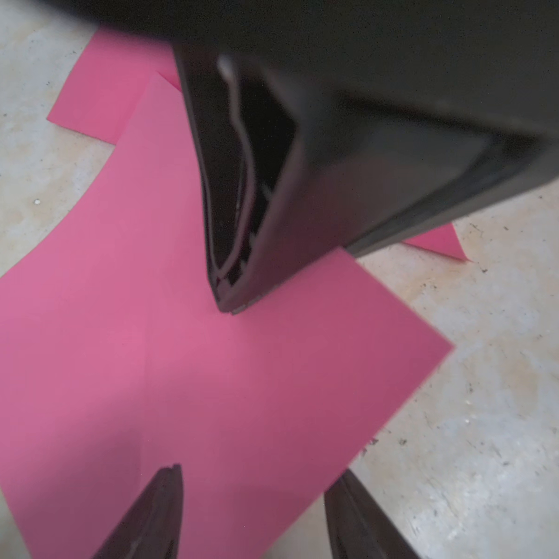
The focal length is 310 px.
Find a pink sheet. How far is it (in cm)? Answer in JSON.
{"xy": [101, 330], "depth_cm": 15.2}
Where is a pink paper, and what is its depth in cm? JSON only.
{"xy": [120, 61], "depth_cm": 20.0}
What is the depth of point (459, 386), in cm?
12.7
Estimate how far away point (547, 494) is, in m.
0.12
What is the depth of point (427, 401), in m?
0.13
